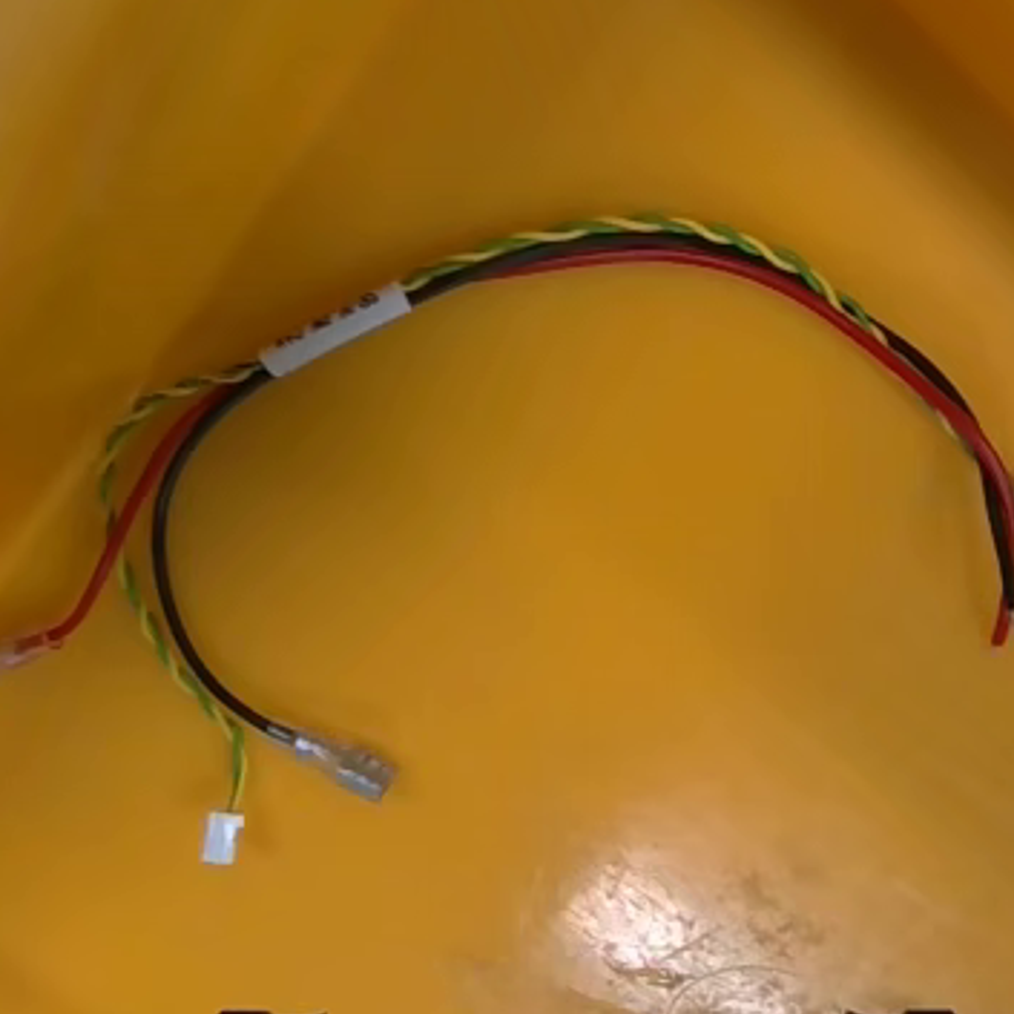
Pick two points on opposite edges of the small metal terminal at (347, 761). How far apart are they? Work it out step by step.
True size ≈ 1.6 cm
Endpoints: (305, 736), (386, 785)
Apparent size = √((386 - 305)² + (785 - 736)²) = 95 px
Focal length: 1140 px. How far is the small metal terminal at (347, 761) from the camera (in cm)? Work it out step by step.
Depth = focal length · true size / apparent size = 1140 · 1.6 / 95 = 19.2 cm
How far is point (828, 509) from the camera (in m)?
0.163
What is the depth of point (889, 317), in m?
0.152
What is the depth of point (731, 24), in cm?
14.0
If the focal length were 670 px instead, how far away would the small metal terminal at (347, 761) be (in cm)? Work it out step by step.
Depth = focal length · true size / apparent size = 670 · 1.6 / 95 = 11.3 cm
